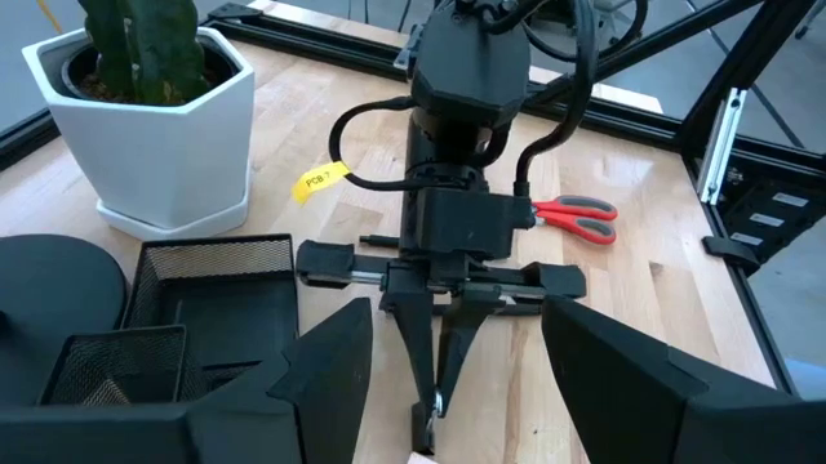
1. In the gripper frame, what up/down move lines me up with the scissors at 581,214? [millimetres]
78 mm down
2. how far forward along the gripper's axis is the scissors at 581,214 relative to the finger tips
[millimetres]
342 mm
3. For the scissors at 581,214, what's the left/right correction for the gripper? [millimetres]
169 mm right
